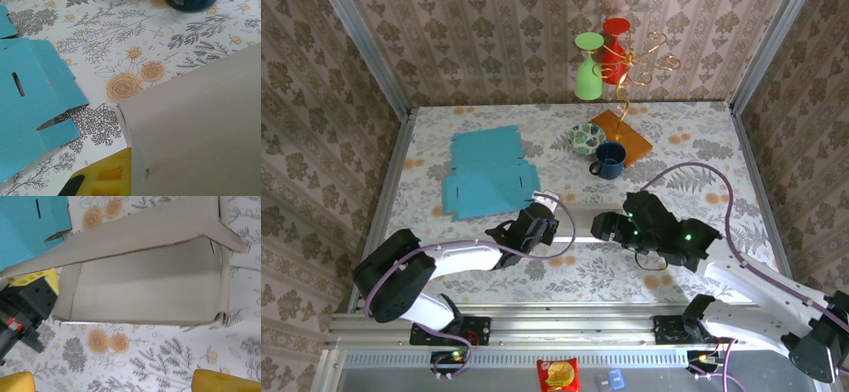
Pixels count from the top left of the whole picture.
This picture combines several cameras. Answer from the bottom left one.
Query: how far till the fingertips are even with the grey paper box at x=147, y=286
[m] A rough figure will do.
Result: around 0.16 meters
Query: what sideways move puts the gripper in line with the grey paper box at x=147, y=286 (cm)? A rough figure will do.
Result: right: 5 centimeters
